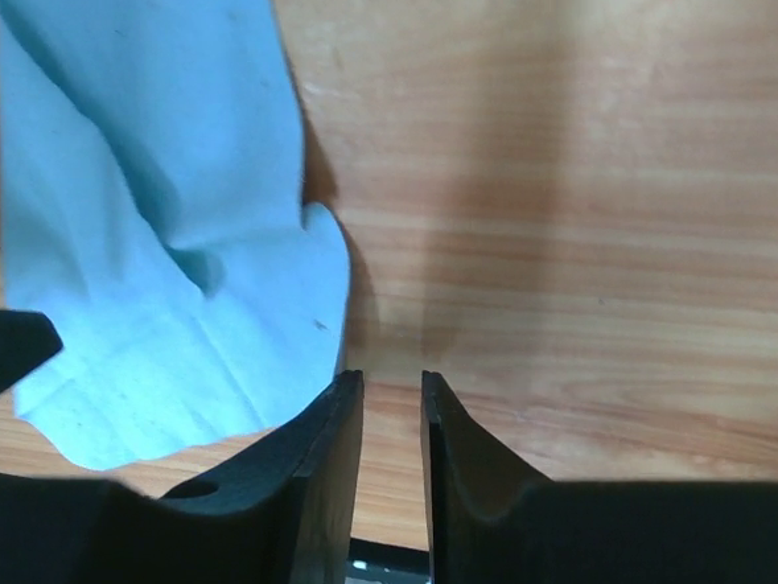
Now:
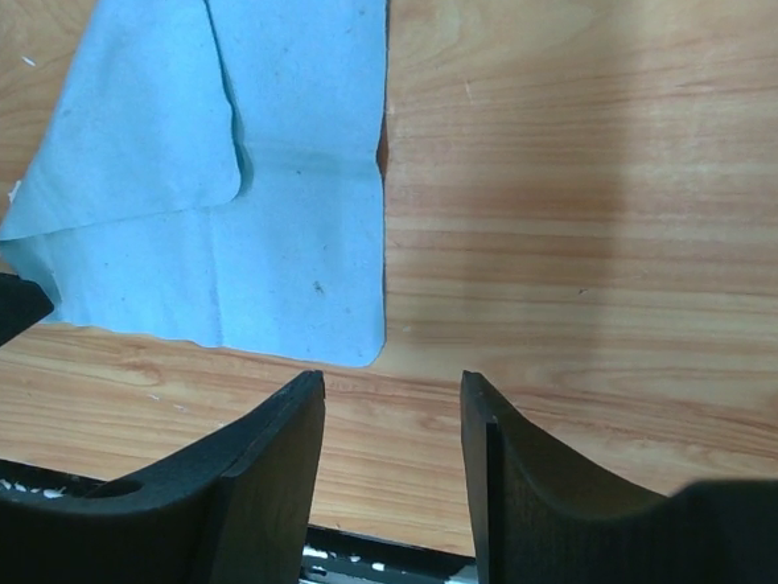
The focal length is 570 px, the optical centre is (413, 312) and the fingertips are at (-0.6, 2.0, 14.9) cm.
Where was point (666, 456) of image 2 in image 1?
[670, 465]
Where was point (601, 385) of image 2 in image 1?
[612, 396]
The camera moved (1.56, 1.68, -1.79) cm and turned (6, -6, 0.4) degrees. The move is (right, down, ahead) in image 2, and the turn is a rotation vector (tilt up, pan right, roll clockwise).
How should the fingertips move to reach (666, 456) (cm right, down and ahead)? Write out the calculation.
Same point in image 1: (670, 465)
Lens distortion: small
Corrected for the turn = (670, 465) rotated by (-6, 6, -0.4) degrees = (758, 540)
Parallax in x = 758 − 666 = 92 px
Pixels from centre = 758 − 413 = 345 px
Depth = (focal length × move right − pixels from centre × move ahead) ÷ parallax = (570 × 1.56 − 345 × (-1.79)) ÷ 92 = (889.2 − (-617.55)) ÷ 92 = 1506.75 ÷ 92 = 16.4 cm
Right of the camera = (x − centre x) × depth ÷ focal length = (666 − 413) × 16.4 ÷ 570 = 7.3 cm
Down from the camera = (y − centre y) × depth ÷ focal length = (456 − 312) × 16.4 ÷ 570 = 4.1 cm
From the fingertips = (right, down, depth) − fingertips = (7.3, 4.1, 16.4) − (-0.6, 2.0, 14.9) = (7.9, 2.1, 1.5) cm
Between the fingers? no
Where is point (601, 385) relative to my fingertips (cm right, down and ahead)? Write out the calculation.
Same point in image 1: (612, 396)
Lens distortion: small
Corrected for the turn = (612, 396) rotated by (-6, 6, -0.4) degrees = (688, 462)
Parallax in x = 688 − 601 = 87 px
Pixels from centre = 688 − 413 = 275 px
Depth = (focal length × move right − pixels from centre × move ahead) ÷ parallax = (570 × 1.56 − 275 × (-1.79)) ÷ 87 = (889.2 − (-492.25)) ÷ 87 = 1381.45 ÷ 87 = 15.9 cm
Right of the camera = (x − centre x) × depth ÷ focal length = (601 − 413) × 15.9 ÷ 570 = 5.2 cm
Down from the camera = (y − centre y) × depth ÷ focal length = (385 − 312) × 15.9 ÷ 570 = 2.0 cm
From the fingertips = (right, down, depth) − fingertips = (5.2, 2.0, 15.9) − (-0.6, 2.0, 14.9) = (5.8, 0.0, 1.0) cm
Between the fingers? no
